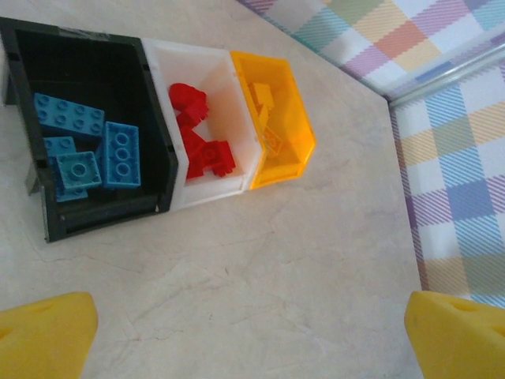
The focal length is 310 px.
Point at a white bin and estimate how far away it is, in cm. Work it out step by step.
Location: (206, 69)
Edge pixels: (193, 46), (219, 197)
Size in pixels = sqrt((219 - 193)^2 + (197 - 46)^2) = 153 px
True size ≈ 18.2 cm
Distance = focal length * true size / size in pixels = 310 * 18.2 / 153 = 36.9 cm
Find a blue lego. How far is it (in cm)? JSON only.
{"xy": [65, 118], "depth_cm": 30.5}
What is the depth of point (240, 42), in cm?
54.5
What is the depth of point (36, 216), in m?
0.29
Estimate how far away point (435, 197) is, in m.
0.82
